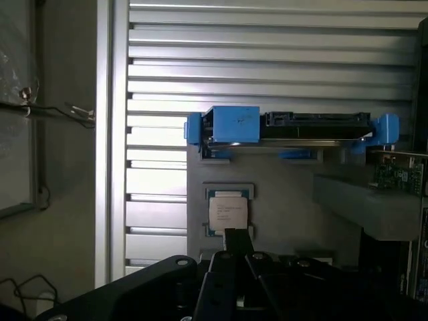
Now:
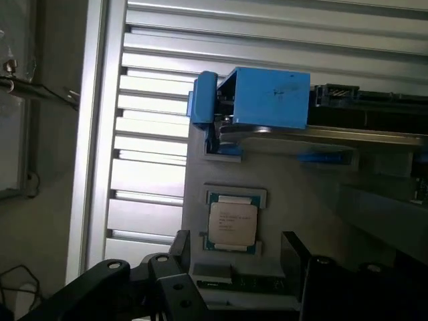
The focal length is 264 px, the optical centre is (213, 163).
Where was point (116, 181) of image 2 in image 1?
[130, 187]
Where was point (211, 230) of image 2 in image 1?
[211, 220]
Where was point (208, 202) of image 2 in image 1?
[207, 197]
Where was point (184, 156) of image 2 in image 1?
[185, 162]
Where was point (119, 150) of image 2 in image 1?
[131, 161]
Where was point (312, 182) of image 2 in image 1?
[291, 175]
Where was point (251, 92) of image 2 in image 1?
[223, 121]
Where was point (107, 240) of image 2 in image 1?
[126, 236]
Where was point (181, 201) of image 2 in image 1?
[185, 199]
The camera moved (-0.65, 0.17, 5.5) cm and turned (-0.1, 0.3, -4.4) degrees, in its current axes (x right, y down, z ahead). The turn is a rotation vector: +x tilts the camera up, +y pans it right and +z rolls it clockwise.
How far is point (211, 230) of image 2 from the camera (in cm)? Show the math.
Match in image 1: (211, 220)
Lens distortion: small
Corrected for the turn = (211, 220) rotated by (0.1, -0.3, 4.4) degrees = (205, 219)
Disparity in y = 219 − 230 = -11 px
Pixels from centre = 219 − 163 = 56 px
Depth = (focal length × move down − pixels from centre × move ahead) / disparity = (264 × 0.17 − 56 × 5.5) / (-11) = (44.88 − 308) / (-11) = -263.12 / (-11) = 23.9 cm
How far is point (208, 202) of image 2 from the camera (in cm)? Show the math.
Match in image 1: (207, 197)
Lens distortion: small
Corrected for the turn = (207, 197) rotated by (0.1, -0.3, 4.4) degrees = (203, 196)
Disparity in y = 196 − 202 = -6 px, too small to triangulate
Depth ≈ 23.9 cm
